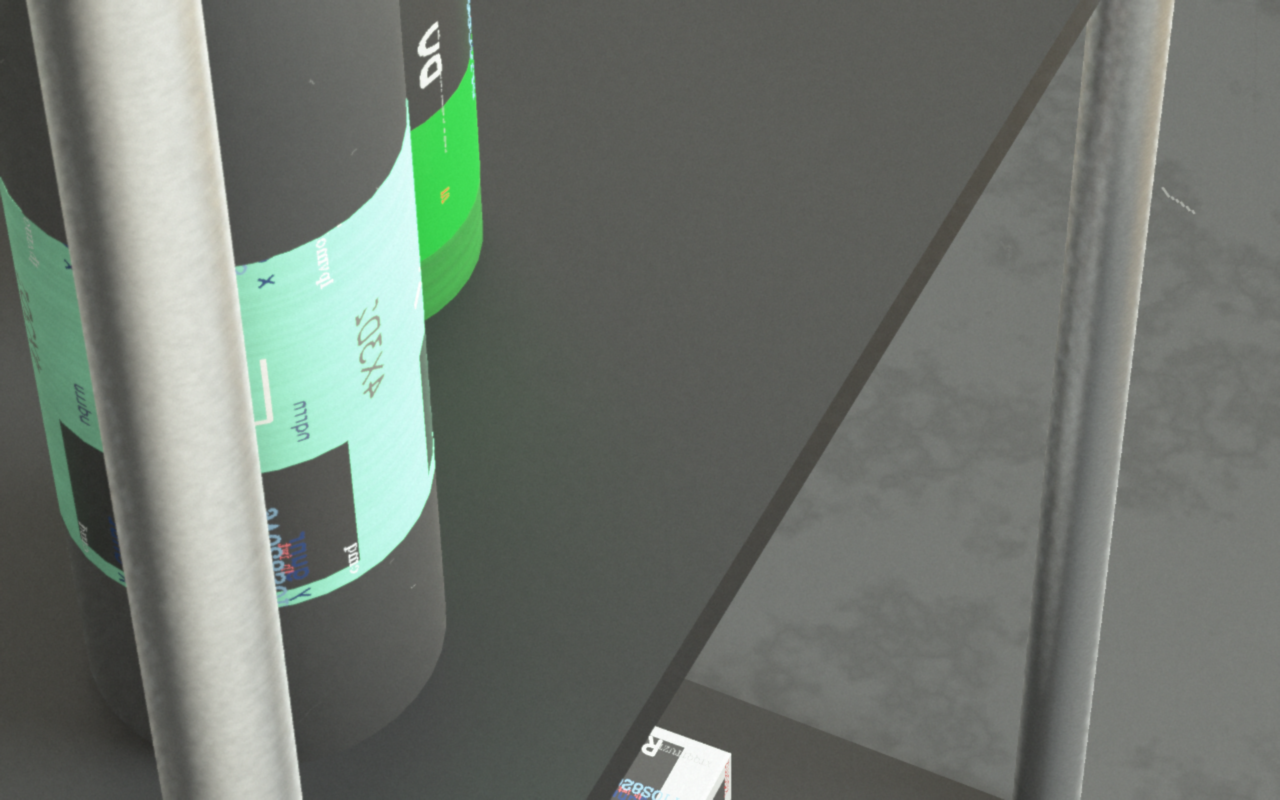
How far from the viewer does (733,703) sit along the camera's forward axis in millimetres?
1026

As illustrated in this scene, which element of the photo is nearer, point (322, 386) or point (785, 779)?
point (322, 386)

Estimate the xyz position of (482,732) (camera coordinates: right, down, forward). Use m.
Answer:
(-0.026, 0.054, 0.638)

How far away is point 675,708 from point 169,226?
2.068ft

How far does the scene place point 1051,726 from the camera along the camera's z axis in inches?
37.78

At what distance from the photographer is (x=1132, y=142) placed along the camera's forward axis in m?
0.81

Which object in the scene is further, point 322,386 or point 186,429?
point 322,386

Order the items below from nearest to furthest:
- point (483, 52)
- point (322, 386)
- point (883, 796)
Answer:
1. point (322, 386)
2. point (483, 52)
3. point (883, 796)

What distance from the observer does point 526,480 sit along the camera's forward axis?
675mm

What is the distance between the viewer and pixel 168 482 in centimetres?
43.3

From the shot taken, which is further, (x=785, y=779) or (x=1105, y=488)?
(x=785, y=779)

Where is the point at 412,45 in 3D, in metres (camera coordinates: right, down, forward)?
(-0.038, -0.059, 0.653)

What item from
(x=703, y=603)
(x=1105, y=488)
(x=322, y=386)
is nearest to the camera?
(x=322, y=386)

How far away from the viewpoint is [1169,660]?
1.05 metres

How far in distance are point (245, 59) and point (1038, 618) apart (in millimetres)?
443

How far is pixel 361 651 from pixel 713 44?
17.6 centimetres

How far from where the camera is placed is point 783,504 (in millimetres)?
679

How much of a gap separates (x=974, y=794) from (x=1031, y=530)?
0.10 m

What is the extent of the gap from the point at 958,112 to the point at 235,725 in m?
0.30

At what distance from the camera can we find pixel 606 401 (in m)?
0.69

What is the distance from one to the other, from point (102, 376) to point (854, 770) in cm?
60.5

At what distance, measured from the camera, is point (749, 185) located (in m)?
0.72

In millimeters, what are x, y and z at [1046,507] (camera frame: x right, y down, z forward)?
(94, 25, 906)
